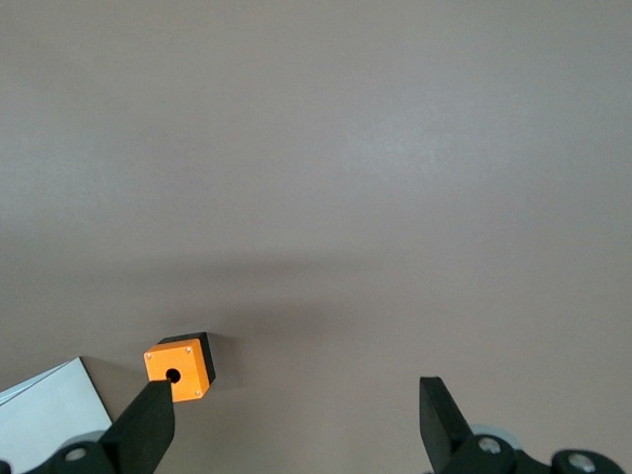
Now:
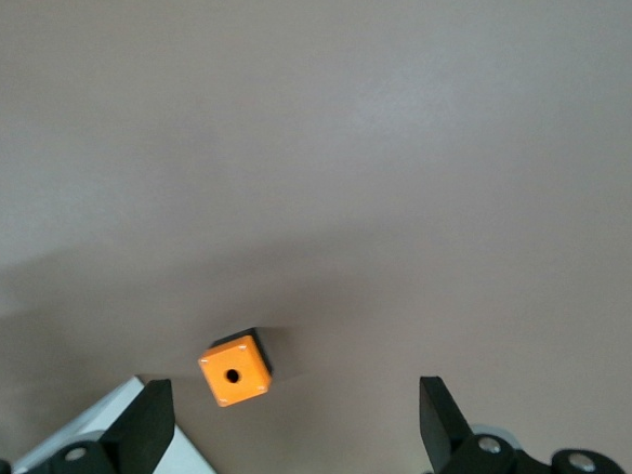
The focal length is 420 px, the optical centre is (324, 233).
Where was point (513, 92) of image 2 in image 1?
[492, 160]
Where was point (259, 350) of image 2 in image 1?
[204, 355]
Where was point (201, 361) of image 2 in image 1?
[146, 355]
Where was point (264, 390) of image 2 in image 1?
[201, 394]
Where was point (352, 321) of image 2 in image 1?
[301, 345]
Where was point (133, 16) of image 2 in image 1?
[153, 15]
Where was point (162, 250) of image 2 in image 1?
[133, 239]
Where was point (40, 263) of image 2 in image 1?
[10, 228]
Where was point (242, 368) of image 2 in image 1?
[184, 370]
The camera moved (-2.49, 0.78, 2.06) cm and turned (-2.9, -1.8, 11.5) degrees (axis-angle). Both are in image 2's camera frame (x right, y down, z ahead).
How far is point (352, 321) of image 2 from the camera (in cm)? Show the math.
In image 1: (301, 345)
Lens distortion: small
With the camera's turn undone = (301, 345) rotated by (2.9, 1.8, -11.5) degrees = (335, 324)
Parallax in x = 335 − 352 = -17 px
Pixels from centre = 335 − 324 = 11 px
Depth = (focal length × move right − pixels from centre × move ahead) ÷ parallax = (420 × (-2.49) − 11 × 2.06) ÷ (-17) = (-1045.8 − 22.66) ÷ (-17) = -1068.46 ÷ (-17) = 62.9 cm
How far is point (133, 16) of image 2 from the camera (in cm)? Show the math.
In image 1: (153, 15)
Lens distortion: small
With the camera's turn undone = (153, 15) rotated by (2.9, 1.8, -11.5) degrees = (122, 29)
Parallax in y = 29 − 16 = 13 px
Pixels from centre = 29 − 233 = -204 px
Depth = (focal length × move down − pixels from centre × move ahead) ÷ parallax = (420 × 0.78 − (-204) × 2.06) ÷ 13 = (327.6 − (-420.24)) ÷ 13 = 747.84 ÷ 13 = 57.5 cm
